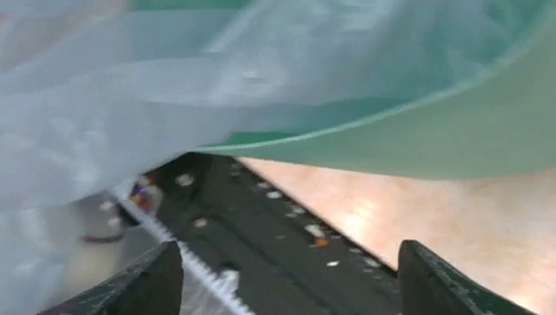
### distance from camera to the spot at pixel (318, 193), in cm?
50.1cm

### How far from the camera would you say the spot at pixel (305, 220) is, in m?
0.504m

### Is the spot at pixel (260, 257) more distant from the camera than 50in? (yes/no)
no

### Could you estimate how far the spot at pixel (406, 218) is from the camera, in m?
0.442m

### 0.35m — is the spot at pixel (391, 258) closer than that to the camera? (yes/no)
no

